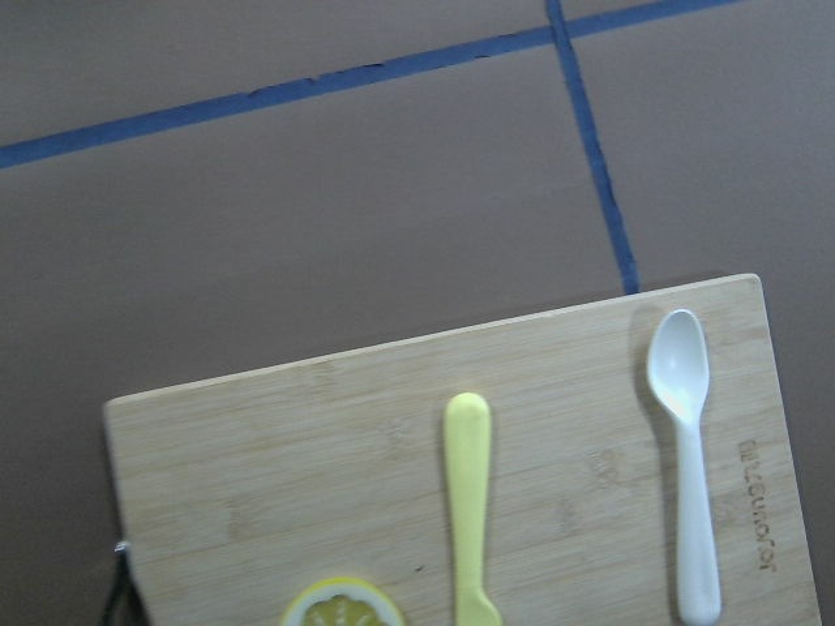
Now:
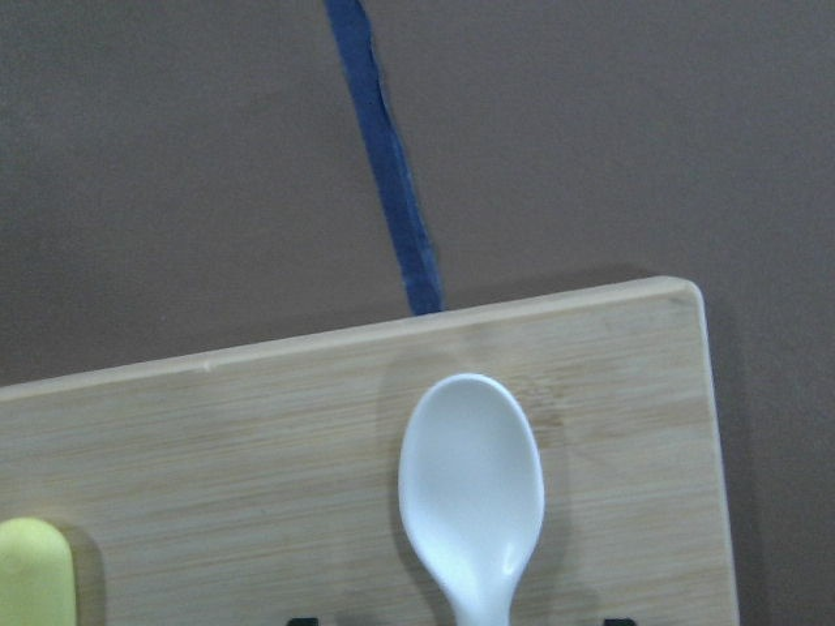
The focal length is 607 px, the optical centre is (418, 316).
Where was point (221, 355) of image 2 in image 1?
[553, 311]
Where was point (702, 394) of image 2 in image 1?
[764, 323]
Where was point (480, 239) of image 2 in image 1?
[656, 258]
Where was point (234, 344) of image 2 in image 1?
[543, 310]
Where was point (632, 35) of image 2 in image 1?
[715, 168]
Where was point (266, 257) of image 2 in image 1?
[558, 267]
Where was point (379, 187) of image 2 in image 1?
[610, 233]
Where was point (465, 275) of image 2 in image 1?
[650, 275]
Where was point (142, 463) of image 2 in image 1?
[519, 364]
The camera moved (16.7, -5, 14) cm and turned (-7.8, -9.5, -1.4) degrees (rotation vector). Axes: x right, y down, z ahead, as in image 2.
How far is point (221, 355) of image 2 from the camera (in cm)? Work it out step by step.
Same point in image 1: (553, 311)
Lens distortion: small
Corrected for the turn = (553, 311) rotated by (7.8, 9.5, 1.4) degrees = (667, 230)
Parallax in x = 667 - 221 = 446 px
Pixels from centre = 667 - 418 = 249 px
Depth = (focal length · move right - pixels from centre · move ahead) / parallax = (607 · 16.7 - 249 · 14) / 446 = (10136.9 - 3486) / 446 = 6650.9 / 446 = 14.9 cm
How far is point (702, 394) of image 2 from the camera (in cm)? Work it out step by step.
Same point in image 1: (764, 323)
Lens distortion: small
Corrected for the turn = (764, 323) rotated by (7.8, 9.5, 1.4) degrees = (917, 247)
Parallax in x = 917 - 702 = 215 px
Pixels from centre = 917 - 418 = 499 px
Depth = (focal length · move right - pixels from centre · move ahead) / parallax = (607 · 16.7 - 499 · 14) / 215 = (10136.9 - 6986) / 215 = 3150.9 / 215 = 14.7 cm
